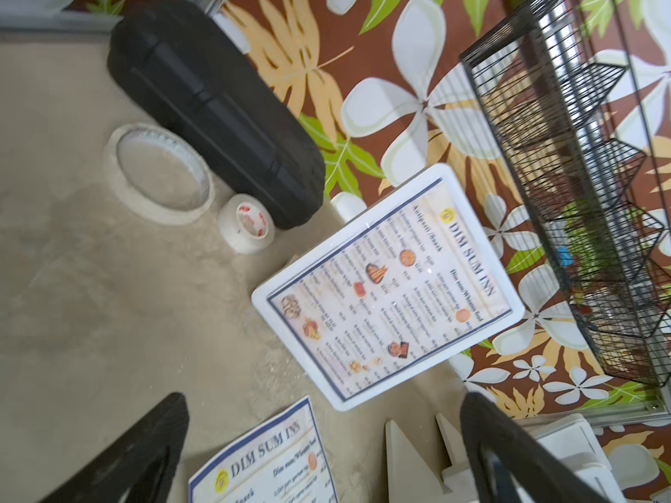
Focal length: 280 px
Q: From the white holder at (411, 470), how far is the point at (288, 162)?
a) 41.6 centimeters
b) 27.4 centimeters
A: a
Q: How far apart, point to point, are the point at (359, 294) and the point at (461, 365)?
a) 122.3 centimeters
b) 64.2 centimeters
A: b
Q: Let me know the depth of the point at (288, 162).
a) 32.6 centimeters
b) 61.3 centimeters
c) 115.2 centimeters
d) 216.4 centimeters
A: a
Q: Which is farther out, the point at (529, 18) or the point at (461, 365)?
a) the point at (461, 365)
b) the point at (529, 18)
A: a
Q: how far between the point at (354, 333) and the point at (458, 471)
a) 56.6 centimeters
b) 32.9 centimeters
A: b
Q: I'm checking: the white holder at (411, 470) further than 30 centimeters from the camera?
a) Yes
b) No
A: a
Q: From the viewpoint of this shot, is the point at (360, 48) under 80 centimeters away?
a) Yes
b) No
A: a
